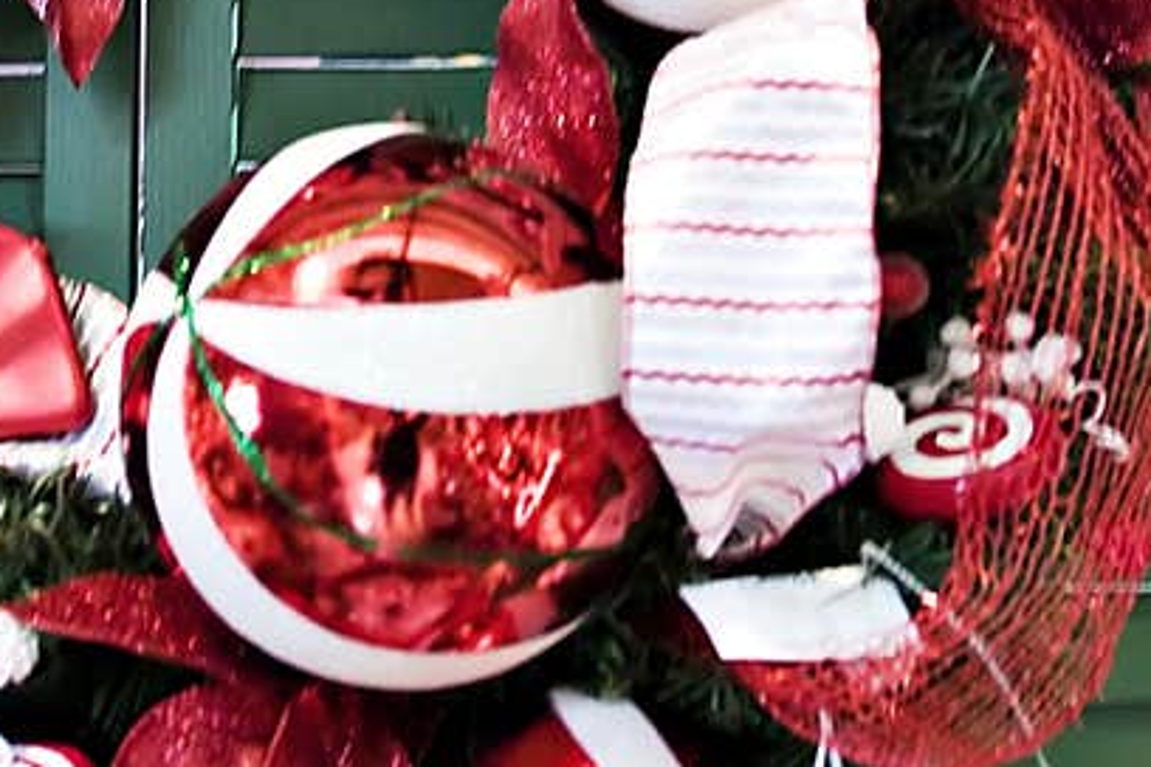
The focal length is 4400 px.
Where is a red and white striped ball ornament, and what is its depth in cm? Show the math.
Position in the image: (387, 413)
Edges: (331, 131), (449, 683)
Size in pixels = sqrt((449 - 331)^2 + (683 - 131)^2) = 564 px
Physical size ≈ 14.8 cm
Distance = focal length * physical size / size in pixels = 4400 * 14.8 / 564 = 115.5 cm
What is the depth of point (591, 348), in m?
1.16
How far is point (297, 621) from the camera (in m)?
1.16
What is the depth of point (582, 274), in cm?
117.2
